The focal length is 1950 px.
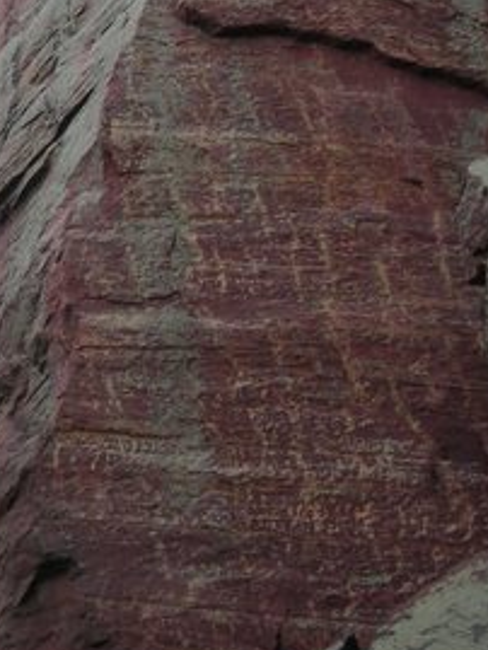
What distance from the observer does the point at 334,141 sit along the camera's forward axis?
42.2ft

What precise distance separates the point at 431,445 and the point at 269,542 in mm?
1186

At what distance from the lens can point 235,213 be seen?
41.1 ft

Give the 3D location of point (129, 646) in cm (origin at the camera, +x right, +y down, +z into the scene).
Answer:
(-64, 179, 1081)

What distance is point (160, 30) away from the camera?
528 inches

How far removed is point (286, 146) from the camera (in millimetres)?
12816

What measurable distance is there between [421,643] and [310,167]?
12.6 feet

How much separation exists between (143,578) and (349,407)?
165cm

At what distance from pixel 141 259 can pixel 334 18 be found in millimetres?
2368

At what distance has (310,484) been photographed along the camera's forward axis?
11.3 meters

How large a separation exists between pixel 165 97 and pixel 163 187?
749 mm

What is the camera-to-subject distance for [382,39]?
13367mm

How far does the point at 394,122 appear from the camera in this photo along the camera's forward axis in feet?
42.9

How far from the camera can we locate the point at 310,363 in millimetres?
11819

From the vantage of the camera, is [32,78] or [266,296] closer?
[266,296]

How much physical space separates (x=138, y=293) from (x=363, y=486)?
197 centimetres

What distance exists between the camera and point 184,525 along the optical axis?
36.7ft

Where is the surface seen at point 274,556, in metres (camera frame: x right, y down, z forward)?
(0.17, 1.31, 11.04)

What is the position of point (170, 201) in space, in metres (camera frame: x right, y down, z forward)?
(-0.48, -0.80, 12.59)

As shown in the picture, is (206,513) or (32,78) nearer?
(206,513)

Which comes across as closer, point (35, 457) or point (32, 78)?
point (35, 457)
